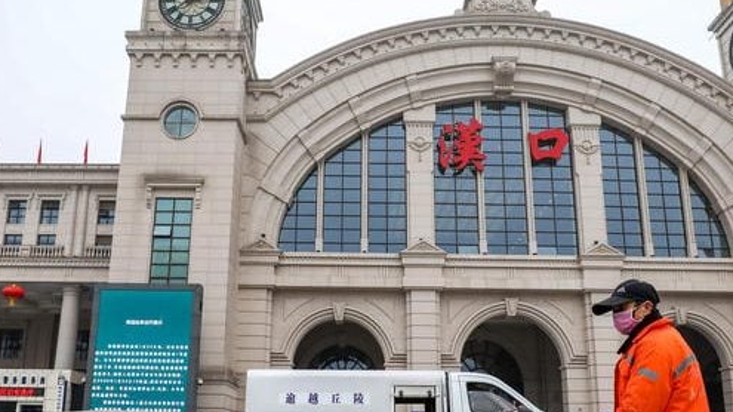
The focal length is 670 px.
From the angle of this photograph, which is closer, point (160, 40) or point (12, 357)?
point (160, 40)

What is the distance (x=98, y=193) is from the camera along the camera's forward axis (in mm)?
43642

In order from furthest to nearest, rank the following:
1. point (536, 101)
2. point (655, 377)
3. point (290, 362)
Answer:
1. point (536, 101)
2. point (290, 362)
3. point (655, 377)

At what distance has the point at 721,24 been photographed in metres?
37.6

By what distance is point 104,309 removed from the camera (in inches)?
1075

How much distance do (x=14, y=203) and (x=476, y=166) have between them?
29988 millimetres

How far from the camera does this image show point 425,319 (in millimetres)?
29802

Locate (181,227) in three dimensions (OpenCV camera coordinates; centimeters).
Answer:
(-795, 99, 2969)

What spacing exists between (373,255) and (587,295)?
32.7ft

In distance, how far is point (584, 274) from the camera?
30.5 m

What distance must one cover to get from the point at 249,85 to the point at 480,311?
15.6m

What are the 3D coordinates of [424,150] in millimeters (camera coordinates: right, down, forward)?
(2883, -2661, 33357)

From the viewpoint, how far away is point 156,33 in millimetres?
32400

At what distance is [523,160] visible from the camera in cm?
3377

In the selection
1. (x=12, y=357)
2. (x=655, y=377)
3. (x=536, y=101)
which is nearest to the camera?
(x=655, y=377)

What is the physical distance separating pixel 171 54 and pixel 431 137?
12.7 meters

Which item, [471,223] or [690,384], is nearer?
[690,384]

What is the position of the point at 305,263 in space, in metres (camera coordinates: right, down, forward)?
(-2.74, 2.66, 31.08)

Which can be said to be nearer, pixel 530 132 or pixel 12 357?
pixel 530 132

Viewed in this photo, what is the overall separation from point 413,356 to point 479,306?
404cm

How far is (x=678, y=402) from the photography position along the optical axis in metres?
3.68

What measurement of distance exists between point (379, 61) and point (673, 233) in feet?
55.5

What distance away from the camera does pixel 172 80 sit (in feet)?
105
